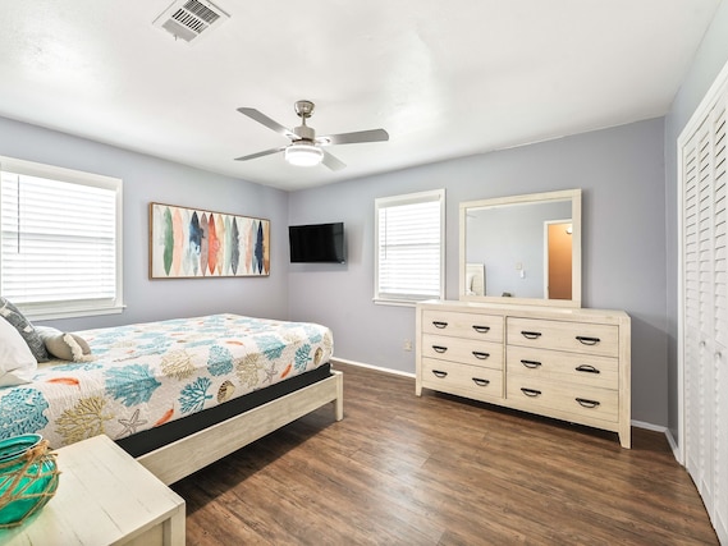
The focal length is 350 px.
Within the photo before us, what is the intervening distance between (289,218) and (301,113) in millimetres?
2714

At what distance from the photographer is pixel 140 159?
11.1ft

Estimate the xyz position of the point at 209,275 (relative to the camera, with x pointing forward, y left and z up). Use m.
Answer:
(3.99, 1.82, -0.03)

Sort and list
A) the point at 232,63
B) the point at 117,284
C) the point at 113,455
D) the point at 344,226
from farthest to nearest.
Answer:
the point at 344,226 > the point at 117,284 > the point at 232,63 > the point at 113,455

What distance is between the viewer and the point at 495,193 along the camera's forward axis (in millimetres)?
3503

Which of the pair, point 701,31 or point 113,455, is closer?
point 113,455

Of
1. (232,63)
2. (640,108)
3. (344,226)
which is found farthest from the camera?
(344,226)

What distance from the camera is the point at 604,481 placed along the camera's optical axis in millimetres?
2099

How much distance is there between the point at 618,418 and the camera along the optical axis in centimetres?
254

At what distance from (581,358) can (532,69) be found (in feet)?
6.58

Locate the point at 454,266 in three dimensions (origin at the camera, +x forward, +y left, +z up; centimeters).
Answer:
(377, -96, 7)

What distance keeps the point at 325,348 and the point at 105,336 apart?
1.59 meters

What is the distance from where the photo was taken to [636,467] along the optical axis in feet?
7.41

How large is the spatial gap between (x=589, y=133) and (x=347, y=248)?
9.02 ft

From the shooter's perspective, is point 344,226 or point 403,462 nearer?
point 403,462

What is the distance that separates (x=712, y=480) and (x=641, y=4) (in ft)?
7.35

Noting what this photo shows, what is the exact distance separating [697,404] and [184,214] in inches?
172

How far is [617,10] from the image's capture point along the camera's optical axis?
1667 mm

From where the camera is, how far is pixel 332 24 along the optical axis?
1.69m

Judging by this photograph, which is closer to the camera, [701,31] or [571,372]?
[701,31]

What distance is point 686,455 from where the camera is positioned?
7.33 ft

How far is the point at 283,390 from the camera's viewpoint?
2.41 metres

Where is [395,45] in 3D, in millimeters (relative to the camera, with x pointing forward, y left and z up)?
(1861, -164, 1208)
